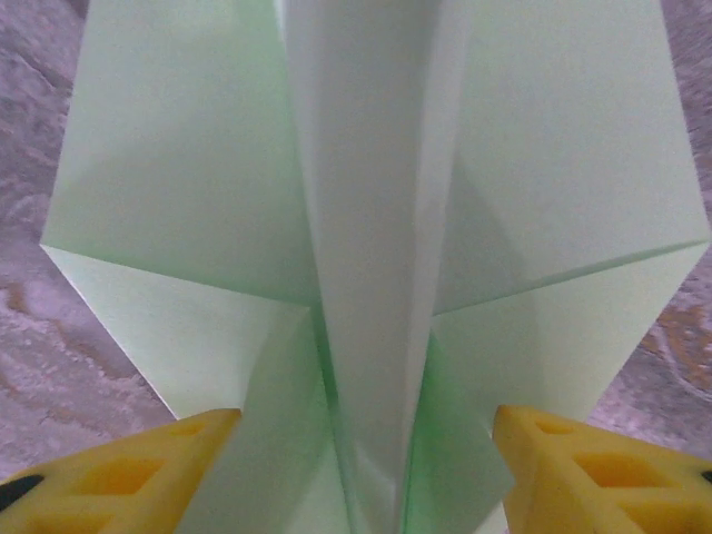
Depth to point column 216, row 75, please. approx. 84mm
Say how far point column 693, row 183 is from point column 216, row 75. approx. 97mm
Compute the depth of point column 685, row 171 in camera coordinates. approx. 87mm
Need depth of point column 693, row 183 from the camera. approx. 87mm
